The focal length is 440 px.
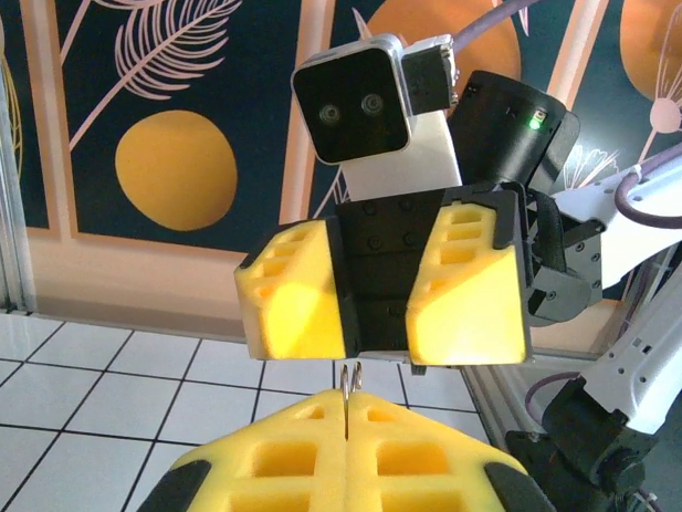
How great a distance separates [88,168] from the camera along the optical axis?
631mm

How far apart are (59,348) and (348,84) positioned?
597 mm

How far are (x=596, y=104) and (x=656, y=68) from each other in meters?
0.086

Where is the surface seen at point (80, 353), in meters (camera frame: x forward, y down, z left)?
(0.583, 0.131, 0.352)

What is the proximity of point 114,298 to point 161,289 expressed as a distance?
0.271 feet

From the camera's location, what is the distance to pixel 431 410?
59.2 centimetres

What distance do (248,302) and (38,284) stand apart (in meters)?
0.733

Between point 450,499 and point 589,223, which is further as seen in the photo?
point 589,223

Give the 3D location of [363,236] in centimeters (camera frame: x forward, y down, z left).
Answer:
(19.0, -0.9, -1.0)

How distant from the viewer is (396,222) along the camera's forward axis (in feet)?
0.603

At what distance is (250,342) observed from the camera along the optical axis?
0.138 metres

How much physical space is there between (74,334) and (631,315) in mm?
884

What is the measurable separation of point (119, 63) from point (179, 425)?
0.471 m

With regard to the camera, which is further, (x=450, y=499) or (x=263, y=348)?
(x=263, y=348)

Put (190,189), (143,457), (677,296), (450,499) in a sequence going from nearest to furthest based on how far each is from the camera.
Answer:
(450,499), (677,296), (143,457), (190,189)

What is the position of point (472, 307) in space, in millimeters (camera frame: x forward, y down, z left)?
(113, 13, -34)

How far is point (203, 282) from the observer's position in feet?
2.332

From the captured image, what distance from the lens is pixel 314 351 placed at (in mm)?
153

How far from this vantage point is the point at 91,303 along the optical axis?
71.9 centimetres

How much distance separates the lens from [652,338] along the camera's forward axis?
1.281 feet

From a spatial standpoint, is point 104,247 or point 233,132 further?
point 104,247

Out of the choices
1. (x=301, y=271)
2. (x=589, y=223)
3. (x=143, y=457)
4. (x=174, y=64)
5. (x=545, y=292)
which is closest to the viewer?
(x=301, y=271)

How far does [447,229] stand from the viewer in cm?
14.0
